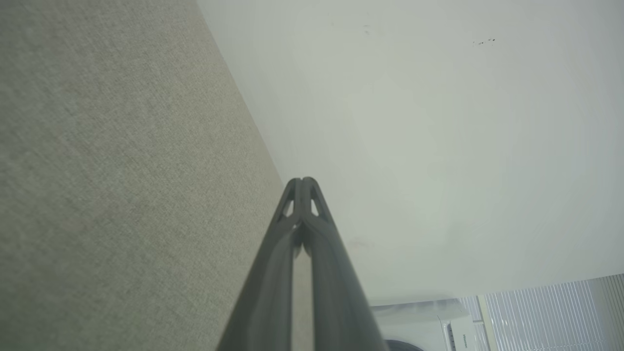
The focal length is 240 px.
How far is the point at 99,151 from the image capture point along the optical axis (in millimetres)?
147

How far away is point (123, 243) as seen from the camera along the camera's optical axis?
0.149 m

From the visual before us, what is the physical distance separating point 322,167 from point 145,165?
56.0cm

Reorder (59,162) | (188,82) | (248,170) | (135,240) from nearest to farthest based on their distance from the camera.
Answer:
1. (59,162)
2. (135,240)
3. (188,82)
4. (248,170)

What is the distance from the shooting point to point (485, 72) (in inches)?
21.67

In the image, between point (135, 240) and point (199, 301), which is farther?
point (199, 301)

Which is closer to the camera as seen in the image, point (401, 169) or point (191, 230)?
point (191, 230)

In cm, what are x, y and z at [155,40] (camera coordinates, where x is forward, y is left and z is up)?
(21.3, 14.4, 11.4)

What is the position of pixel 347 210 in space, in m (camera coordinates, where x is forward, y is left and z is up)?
(0.809, -0.118, -0.152)

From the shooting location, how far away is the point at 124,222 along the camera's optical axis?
0.502ft

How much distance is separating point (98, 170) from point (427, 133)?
673mm

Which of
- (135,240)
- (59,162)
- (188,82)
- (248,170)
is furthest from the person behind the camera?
(248,170)

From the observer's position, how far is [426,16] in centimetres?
49.5

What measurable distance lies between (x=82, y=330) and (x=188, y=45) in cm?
26.6

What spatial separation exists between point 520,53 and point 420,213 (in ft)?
1.679

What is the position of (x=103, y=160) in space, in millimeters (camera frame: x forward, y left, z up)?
(148, 134, 3)

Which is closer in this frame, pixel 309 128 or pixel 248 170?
pixel 248 170

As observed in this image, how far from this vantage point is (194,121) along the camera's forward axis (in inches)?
9.50

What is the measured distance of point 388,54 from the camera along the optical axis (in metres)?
0.539

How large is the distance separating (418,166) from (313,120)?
1.111 feet

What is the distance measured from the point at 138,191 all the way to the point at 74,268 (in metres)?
0.059

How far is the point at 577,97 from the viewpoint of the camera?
534mm

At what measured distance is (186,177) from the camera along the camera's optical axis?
8.41 inches
